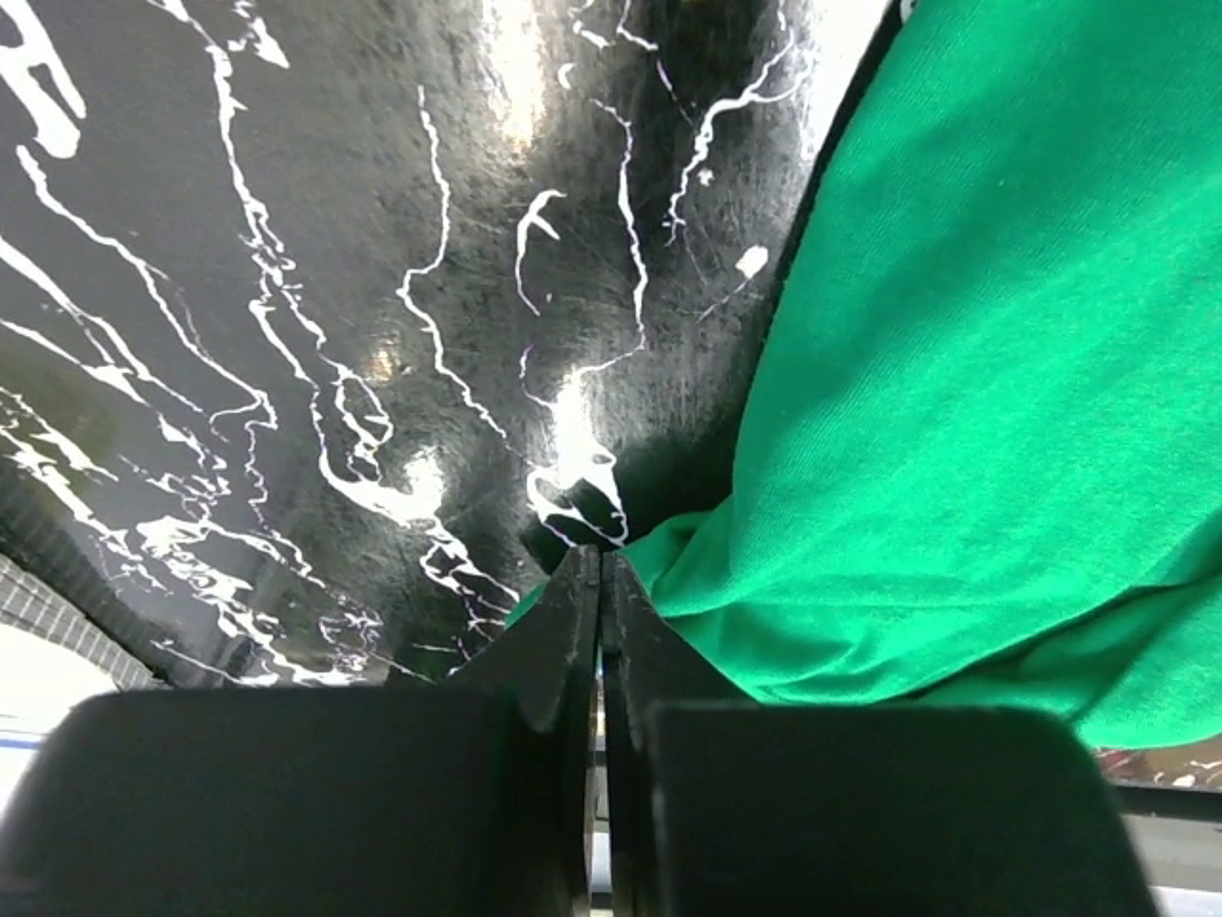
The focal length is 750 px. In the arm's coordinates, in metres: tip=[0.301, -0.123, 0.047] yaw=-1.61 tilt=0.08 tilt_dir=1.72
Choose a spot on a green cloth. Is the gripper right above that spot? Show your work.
Green cloth: pixel (974, 511)
Going straight down, the gripper lands at: (618, 430)
Gap right in the picture ≈ 0.082 m
Gap up in the picture ≈ -0.008 m
Picture right, in the arm's axes = (cos(yaw), sin(yaw)) = (cos(-1.61), sin(-1.61)) = (-0.039, -0.999)
Picture up, in the arm's axes = (-sin(yaw), cos(yaw)) = (0.999, -0.039)
Move = gap right × picture right + gap up × picture up = 0.082 × (-0.039, -0.999) + (-0.008) × (0.999, -0.039) = (-0.011, -0.082) m
Target = tip + move = (0.301, -0.123) + (-0.011, -0.082) = (0.290, -0.205) m
Length of the move = √((-0.011)² + (-0.082)²) = 0.083 m
Lined up (within 0.02 m)? 0.083 ≥ 0.02, so no
